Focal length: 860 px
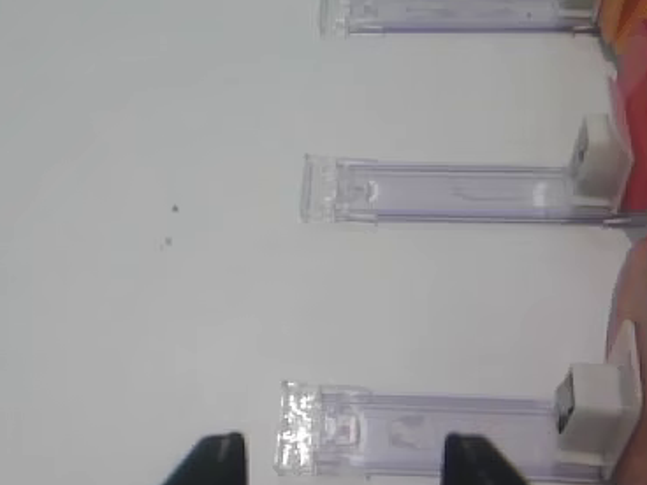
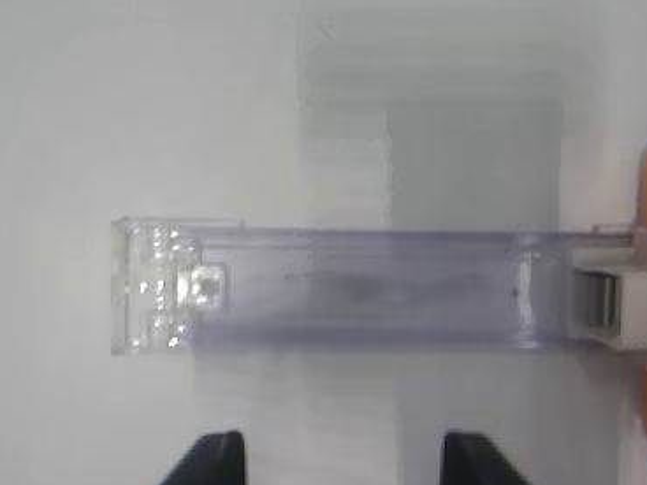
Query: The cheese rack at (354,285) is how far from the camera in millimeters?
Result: roughly 257 mm
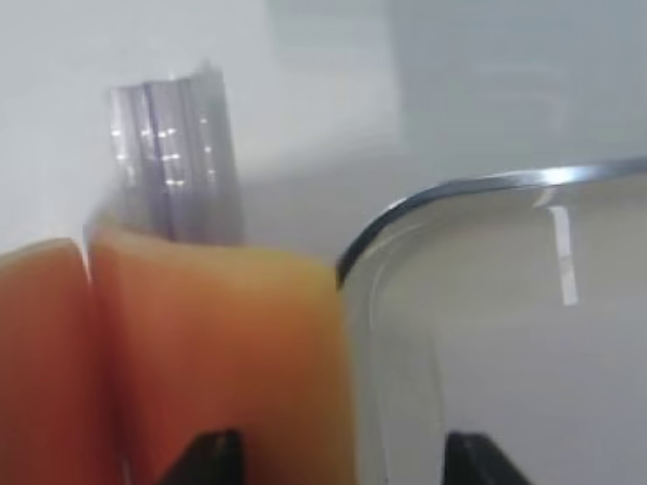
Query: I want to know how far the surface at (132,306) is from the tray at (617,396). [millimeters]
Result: roughly 105 mm
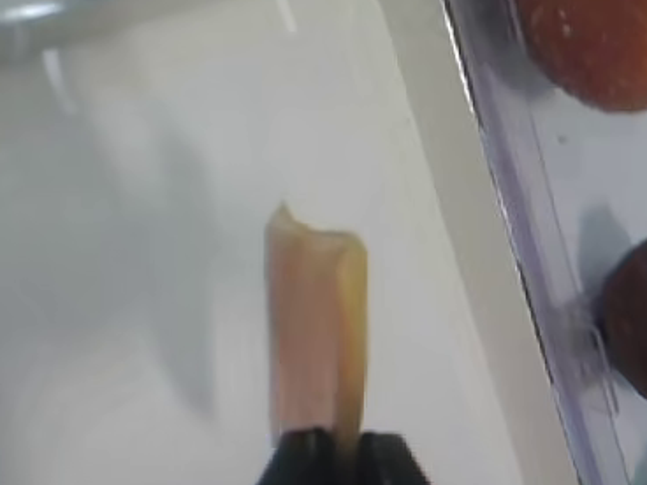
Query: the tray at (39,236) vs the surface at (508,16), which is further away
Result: the surface at (508,16)
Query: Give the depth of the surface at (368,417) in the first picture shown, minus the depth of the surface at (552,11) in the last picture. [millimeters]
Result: 59 mm
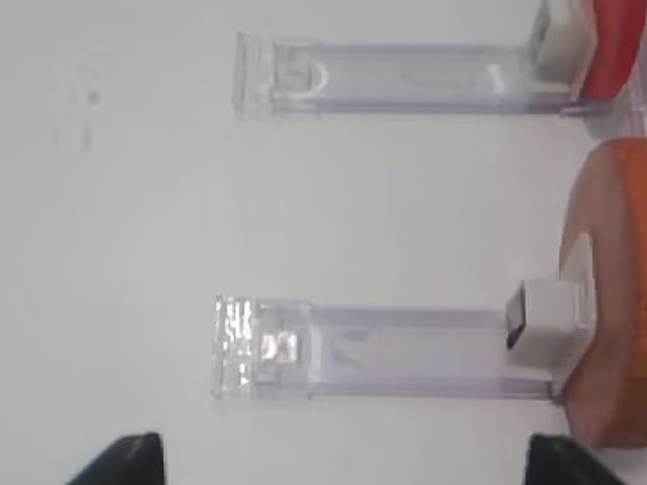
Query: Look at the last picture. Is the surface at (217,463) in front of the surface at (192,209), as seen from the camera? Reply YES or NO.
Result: YES
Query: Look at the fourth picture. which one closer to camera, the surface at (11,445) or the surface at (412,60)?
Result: the surface at (11,445)
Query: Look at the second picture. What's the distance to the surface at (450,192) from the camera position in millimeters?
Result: roughly 256 mm
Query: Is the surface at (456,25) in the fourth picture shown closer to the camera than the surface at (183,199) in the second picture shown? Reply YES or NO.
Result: NO
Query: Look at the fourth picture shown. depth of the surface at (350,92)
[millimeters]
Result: roughly 301 mm
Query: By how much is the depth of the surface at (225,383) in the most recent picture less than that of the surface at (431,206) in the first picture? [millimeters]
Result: 94 mm
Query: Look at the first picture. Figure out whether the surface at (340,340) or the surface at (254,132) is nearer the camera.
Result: the surface at (340,340)
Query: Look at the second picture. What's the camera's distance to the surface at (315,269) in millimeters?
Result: roughly 257 mm
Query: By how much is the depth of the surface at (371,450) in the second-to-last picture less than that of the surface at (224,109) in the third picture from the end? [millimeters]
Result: 61 mm
